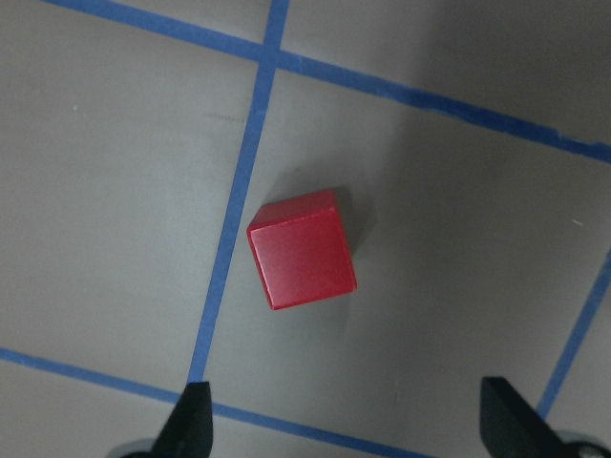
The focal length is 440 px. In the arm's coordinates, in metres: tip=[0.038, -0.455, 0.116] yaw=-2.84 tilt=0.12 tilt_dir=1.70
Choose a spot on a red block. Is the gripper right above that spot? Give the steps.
Red block: at (296, 234)
Where the gripper would land: (332, 274)
Offset right in the picture ~ -0.020 m
Offset up in the picture ~ 0.039 m
Picture right, in the arm's axes = (cos(yaw), sin(yaw)) = (cos(-2.84), sin(-2.84)) = (-0.955, -0.297)
Picture up, in the arm's axes = (-sin(yaw), cos(yaw)) = (0.297, -0.955)
Move = offset right * picture right + offset up * picture up = -0.020 * (-0.955, -0.297) + 0.039 * (0.297, -0.955) = (0.031, -0.031) m
New position = tip + move = (0.038, -0.455) + (0.031, -0.031) = (0.069, -0.486) m
Distance to move = sqrt(0.031**2 + (-0.031)**2) = 0.044 m
Lined up (within 0.02 m)? 0.044 >= 0.02, so no
